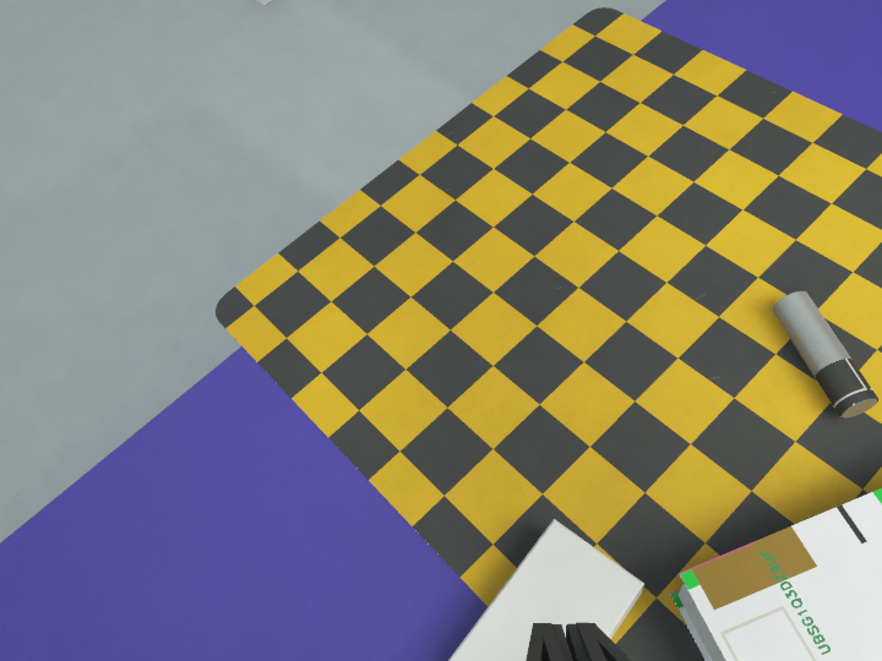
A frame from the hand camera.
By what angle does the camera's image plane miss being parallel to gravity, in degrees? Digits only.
57
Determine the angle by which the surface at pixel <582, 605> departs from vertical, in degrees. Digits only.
90
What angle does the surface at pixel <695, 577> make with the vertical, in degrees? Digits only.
90
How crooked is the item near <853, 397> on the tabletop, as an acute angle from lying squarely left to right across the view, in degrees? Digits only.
75
